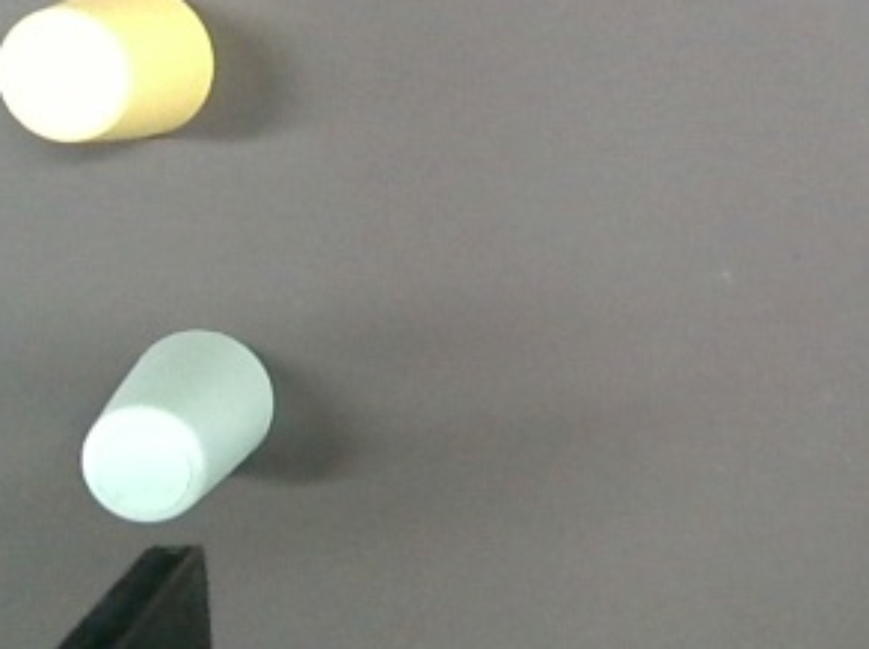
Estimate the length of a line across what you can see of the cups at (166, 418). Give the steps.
True size ≈ 6.6 cm
Edges: (125, 376), (223, 475)
Apparent size = √((223 − 125)² + (475 − 376)²) = 139 px
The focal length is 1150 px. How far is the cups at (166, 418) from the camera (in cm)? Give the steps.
Depth = focal length × true size ÷ apparent size = 1150 × 6.6 ÷ 139 = 54.6 cm
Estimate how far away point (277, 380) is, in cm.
59.5
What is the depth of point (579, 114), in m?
0.574
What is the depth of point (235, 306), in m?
0.588
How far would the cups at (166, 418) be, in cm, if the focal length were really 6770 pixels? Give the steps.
Depth = focal length × true size ÷ apparent size = 6770 × 6.6 ÷ 139 = 321.5 cm
